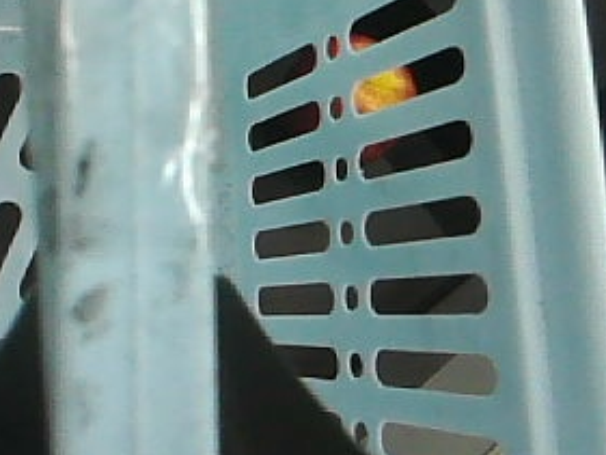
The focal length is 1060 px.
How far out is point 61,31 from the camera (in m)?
0.074

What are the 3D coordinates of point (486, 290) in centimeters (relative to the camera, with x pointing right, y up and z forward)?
(4.1, -1.3, 25.6)

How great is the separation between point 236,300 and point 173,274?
32 mm

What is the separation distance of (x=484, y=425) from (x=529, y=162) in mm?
57

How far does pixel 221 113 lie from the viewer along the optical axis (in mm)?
347

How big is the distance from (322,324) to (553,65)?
10.4 centimetres

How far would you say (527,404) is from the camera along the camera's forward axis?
0.230 metres

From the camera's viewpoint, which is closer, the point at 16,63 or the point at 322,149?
the point at 322,149

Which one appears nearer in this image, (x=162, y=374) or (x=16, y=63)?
(x=162, y=374)

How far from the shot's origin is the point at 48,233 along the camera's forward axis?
75 millimetres

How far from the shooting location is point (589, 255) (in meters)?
0.221

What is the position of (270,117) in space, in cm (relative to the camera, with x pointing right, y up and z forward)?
(-0.9, 3.3, 32.5)

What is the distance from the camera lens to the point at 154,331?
0.077 metres

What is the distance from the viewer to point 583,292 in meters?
0.221

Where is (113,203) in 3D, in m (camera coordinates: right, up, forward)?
(-0.014, 0.002, 0.076)

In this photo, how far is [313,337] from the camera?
11.92 inches

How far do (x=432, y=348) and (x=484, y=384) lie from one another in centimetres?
1.3

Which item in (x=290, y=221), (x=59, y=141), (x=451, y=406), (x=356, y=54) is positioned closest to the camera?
(x=59, y=141)

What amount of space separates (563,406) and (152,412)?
0.162 metres

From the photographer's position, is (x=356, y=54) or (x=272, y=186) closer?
(x=356, y=54)

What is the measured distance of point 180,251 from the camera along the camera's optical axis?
78 millimetres

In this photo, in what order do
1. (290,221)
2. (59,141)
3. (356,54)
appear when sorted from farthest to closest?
(290,221) → (356,54) → (59,141)

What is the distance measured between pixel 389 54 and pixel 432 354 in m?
0.073
